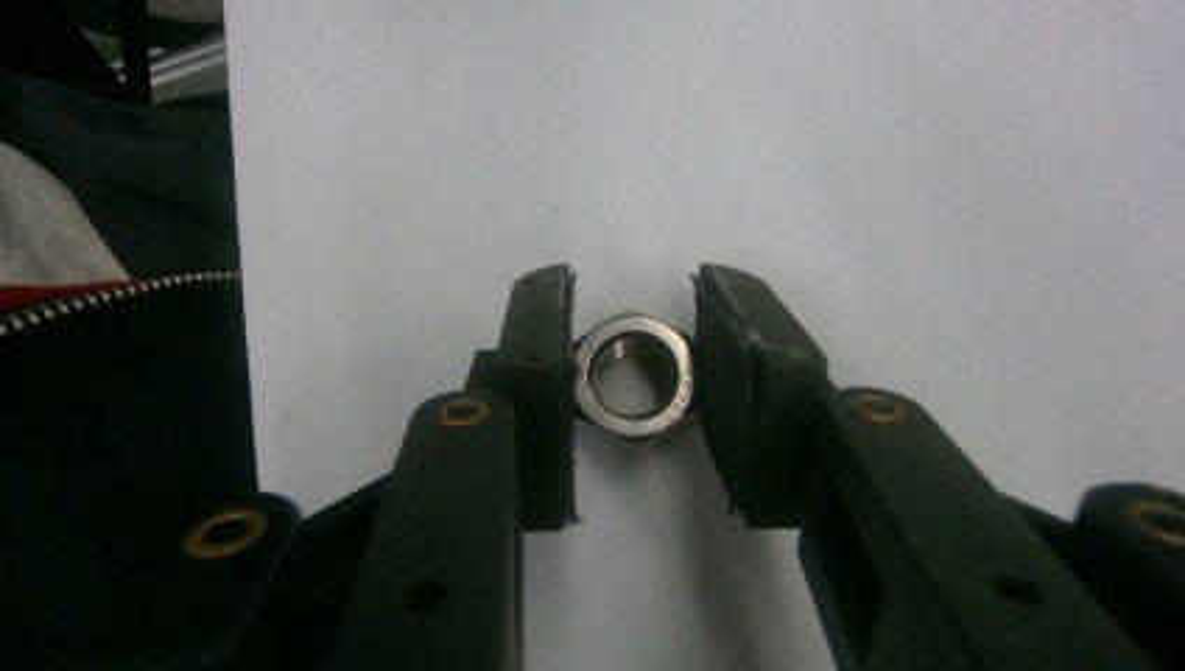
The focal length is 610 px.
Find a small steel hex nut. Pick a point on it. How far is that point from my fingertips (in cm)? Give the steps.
Where the fingertips would meet: pixel (639, 370), depth ≈ 11.2 cm
Small steel hex nut: pixel (630, 336), depth ≈ 9.1 cm
Forward = object depth − fingertip depth = 9.1 − 11.2 = -2.1 cm
Right of the fingertips ≈ -0.3 cm
Down from the fingertips ≈ -0.6 cm
Straight-line distance = √(forward² + right² + down²) = √((-2.1)² + (-0.3)² + (-0.6)²) = 2.2 cm
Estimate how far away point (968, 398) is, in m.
0.103
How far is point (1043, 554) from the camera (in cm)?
5.1
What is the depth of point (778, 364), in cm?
7.4
